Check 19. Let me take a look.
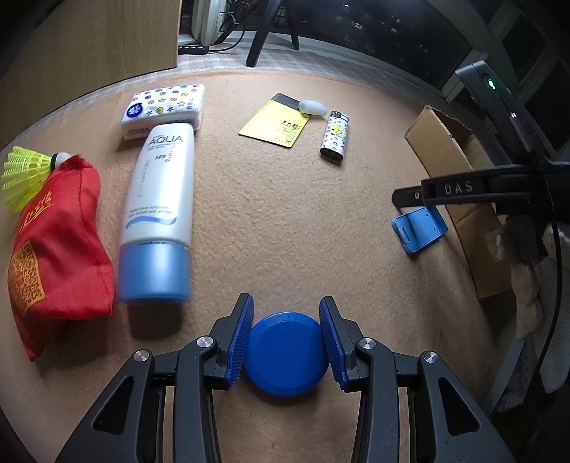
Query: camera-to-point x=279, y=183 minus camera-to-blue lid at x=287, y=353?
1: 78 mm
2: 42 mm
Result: 1
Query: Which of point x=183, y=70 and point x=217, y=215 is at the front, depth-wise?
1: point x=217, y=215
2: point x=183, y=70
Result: 1
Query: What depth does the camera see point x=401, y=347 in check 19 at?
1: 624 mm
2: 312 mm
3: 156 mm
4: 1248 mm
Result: 3
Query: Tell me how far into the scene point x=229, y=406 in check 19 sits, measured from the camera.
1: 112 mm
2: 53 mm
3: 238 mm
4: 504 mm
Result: 1
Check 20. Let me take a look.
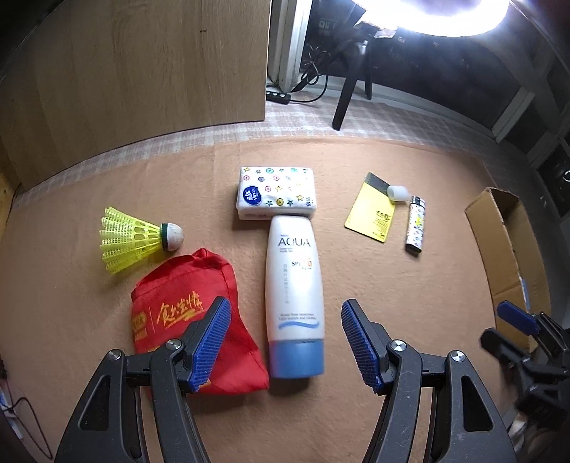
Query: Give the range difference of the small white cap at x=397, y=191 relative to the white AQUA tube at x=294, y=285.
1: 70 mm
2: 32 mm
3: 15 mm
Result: 1
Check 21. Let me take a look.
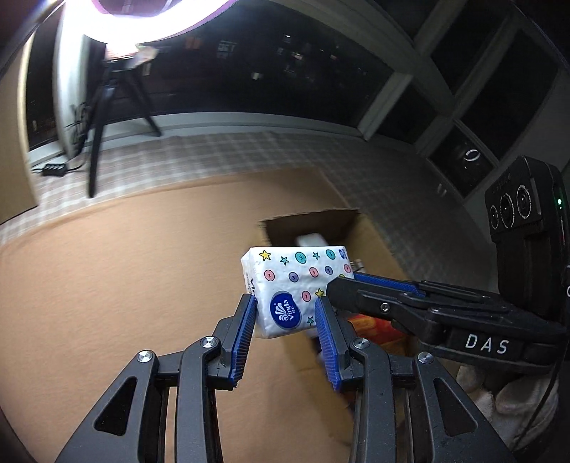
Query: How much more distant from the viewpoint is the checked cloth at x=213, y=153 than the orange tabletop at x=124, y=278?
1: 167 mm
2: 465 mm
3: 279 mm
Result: 1
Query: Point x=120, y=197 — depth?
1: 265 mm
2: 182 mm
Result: 1
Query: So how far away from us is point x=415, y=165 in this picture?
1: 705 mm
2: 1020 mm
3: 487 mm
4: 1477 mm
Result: 2
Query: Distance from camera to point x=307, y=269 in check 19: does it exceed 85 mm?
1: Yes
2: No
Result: 1
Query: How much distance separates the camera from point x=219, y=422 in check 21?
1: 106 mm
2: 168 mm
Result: 2
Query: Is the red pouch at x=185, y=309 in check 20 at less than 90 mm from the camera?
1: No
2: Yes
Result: 1
